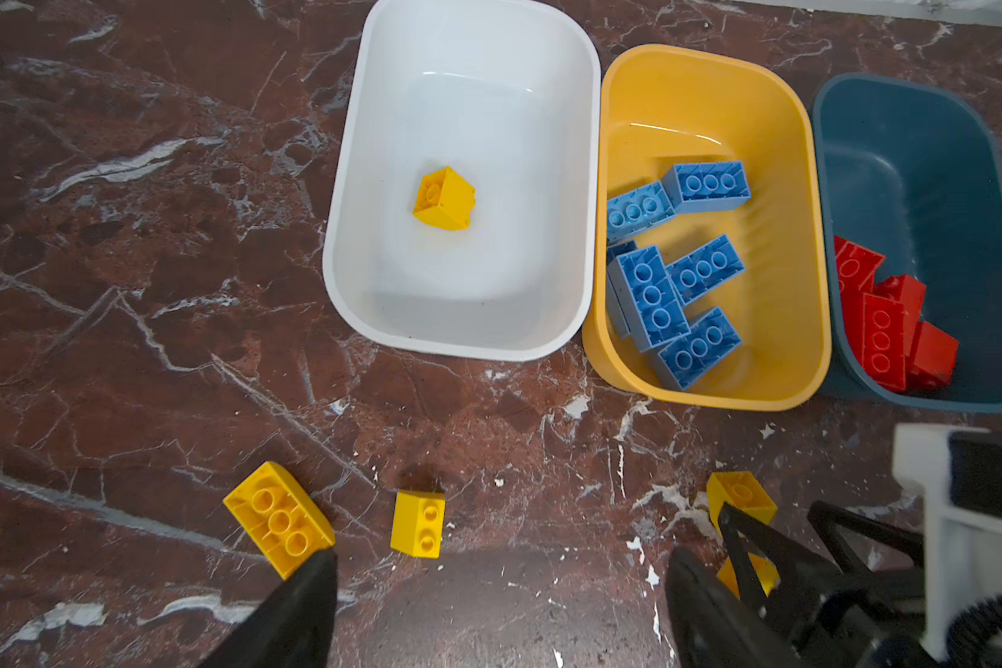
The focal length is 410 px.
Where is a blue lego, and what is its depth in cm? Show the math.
Location: (645, 292)
Edge pixels: (629, 252), (665, 343)
Span in the image = √((665 − 629)² + (343 − 252)²) = 98 px
Real span ≈ 6.5 cm
Depth = focal length × real span ÷ span in the image = 410 × 6.5 ÷ 98 = 27.2 cm
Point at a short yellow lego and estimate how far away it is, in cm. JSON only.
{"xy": [416, 536], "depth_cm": 25.0}
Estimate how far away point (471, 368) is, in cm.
30.2
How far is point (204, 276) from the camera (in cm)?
28.9
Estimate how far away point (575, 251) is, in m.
0.276
